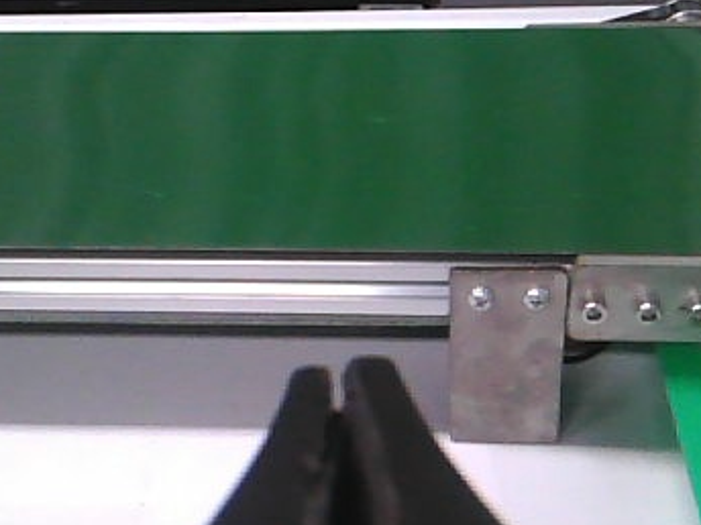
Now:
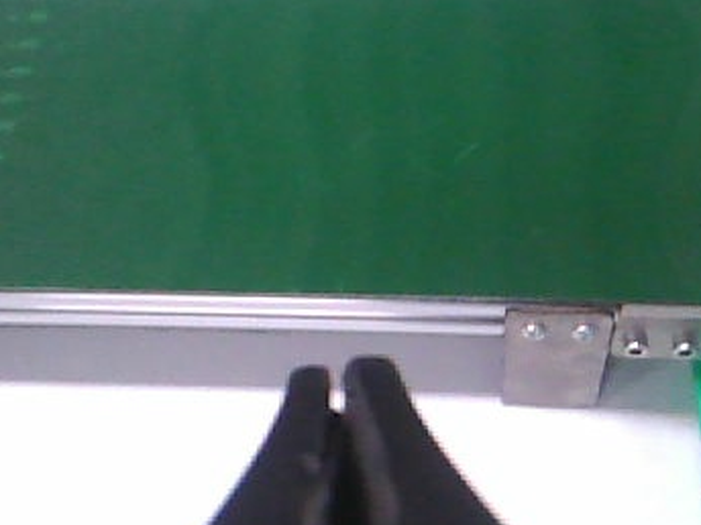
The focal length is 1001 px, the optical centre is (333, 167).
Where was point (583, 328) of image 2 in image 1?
[535, 292]
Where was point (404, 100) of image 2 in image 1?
[346, 107]
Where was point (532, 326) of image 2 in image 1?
[479, 290]
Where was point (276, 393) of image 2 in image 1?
[191, 426]
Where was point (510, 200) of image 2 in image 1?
[454, 178]
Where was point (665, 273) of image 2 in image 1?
[621, 233]
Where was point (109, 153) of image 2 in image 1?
[29, 145]
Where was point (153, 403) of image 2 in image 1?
[46, 436]
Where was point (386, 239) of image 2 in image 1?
[319, 208]
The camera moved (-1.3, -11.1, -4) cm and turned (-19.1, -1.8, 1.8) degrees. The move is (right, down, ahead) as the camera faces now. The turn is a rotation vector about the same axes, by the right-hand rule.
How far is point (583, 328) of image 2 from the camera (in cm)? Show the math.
Match in image 1: (535, 292)
Lens distortion: small
Without the rotation = (535, 292) rotated by (19.1, 1.8, -1.8) degrees = (570, -53)
Parallax in y = -53 - 328 = -381 px
Pixels from centre = -53 - 167 = -220 px
Depth = (focal length × move down - pixels from centre × move ahead) / parallax = (1001 × (-11.1) - (-220) × (-4)) / (-381) = (-11111.1 - 880) / (-381) = -11991.1 / (-381) = 31.5 cm
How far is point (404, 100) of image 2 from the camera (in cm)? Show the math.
Match in image 1: (346, 107)
Lens distortion: small
Without the rotation = (346, 107) rotated by (19.1, 1.8, -1.8) degrees = (372, -249)
Parallax in y = -249 - 100 = -349 px
Pixels from centre = -249 - 167 = -416 px
Depth = (focal length × move down - pixels from centre × move ahead) / parallax = (1001 × (-11.1) - (-416) × (-4)) / (-349) = (-11111.1 - 1664) / (-349) = -12775.1 / (-349) = 36.6 cm
